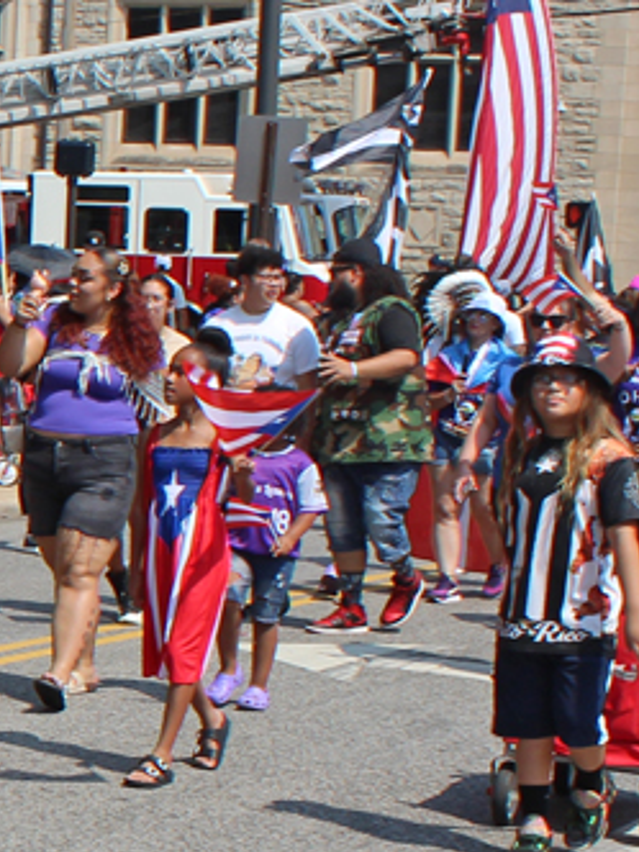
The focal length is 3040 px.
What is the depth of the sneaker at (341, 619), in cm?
1563.8
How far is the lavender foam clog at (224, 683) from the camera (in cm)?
1258.4
